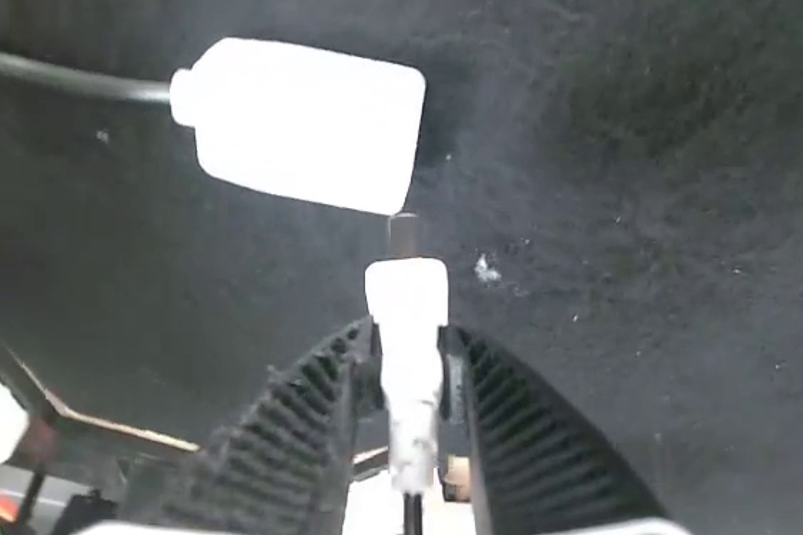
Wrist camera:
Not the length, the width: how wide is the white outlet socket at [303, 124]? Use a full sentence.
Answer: To fit around the white outlet socket at [303, 124], the fingers should spread 3.4 centimetres.
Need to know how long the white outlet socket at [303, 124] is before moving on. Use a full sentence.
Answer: The estimated length of the white outlet socket at [303, 124] is 5.6 centimetres.
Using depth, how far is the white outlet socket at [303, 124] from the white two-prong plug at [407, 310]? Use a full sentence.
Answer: The 3D distance between the white outlet socket at [303, 124] and the white two-prong plug at [407, 310] comes to 4.6 centimetres.
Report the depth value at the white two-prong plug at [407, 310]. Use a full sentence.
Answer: The depth of the white two-prong plug at [407, 310] is 12.9 centimetres.
